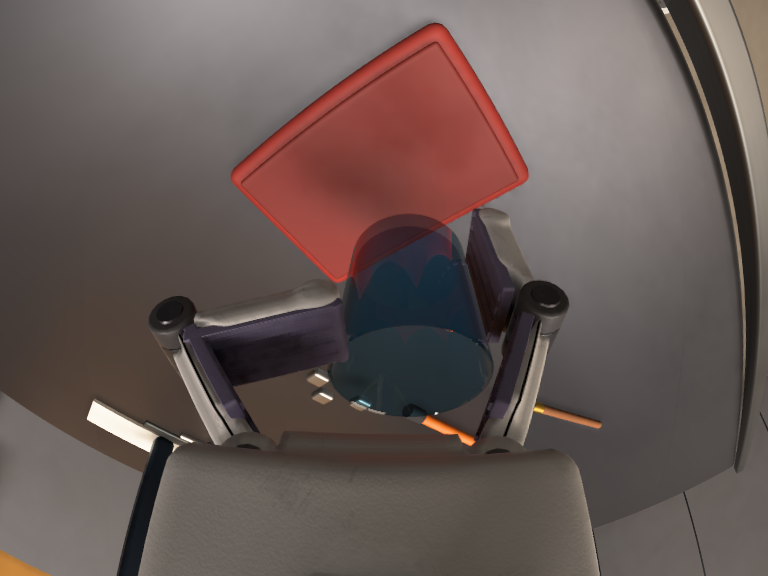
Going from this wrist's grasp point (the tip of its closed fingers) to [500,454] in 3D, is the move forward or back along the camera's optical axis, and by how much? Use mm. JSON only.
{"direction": "back", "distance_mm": 80}

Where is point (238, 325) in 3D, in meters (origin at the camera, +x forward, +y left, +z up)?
(0.093, 0.037, -0.010)

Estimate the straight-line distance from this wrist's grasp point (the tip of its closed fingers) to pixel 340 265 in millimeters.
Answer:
97

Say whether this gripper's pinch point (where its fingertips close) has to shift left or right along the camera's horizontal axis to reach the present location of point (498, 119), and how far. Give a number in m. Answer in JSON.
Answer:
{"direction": "right", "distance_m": 0.058}

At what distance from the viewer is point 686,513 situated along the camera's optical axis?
6.758 ft

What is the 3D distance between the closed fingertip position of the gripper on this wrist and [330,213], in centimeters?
7.9

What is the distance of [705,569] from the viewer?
5.358 feet

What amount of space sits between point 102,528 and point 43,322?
1502 mm

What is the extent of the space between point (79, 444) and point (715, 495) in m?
4.235

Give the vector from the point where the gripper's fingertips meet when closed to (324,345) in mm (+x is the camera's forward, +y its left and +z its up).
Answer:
(-30, 16, -30)

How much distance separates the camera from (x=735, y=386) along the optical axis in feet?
1.278

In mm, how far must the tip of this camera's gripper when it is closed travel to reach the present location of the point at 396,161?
69

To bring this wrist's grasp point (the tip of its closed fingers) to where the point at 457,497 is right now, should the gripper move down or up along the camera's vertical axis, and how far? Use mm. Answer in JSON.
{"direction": "down", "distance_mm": 44}

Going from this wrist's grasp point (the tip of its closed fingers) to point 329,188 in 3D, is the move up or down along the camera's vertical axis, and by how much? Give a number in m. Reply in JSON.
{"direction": "up", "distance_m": 0.038}

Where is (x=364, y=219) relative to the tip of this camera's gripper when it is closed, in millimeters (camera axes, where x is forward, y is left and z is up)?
(71, 10, 24)

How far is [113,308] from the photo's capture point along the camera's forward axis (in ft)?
0.934

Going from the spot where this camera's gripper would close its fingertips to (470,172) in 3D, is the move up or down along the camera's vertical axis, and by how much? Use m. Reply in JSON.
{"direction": "up", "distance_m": 0.045}

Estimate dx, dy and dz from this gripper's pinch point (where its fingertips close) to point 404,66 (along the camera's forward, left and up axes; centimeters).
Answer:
(1.5, -1.0, 8.5)

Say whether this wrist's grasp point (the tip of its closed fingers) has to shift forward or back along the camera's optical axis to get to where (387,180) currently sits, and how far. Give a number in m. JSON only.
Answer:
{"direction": "forward", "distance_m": 0.055}

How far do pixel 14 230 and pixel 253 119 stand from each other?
0.864ft
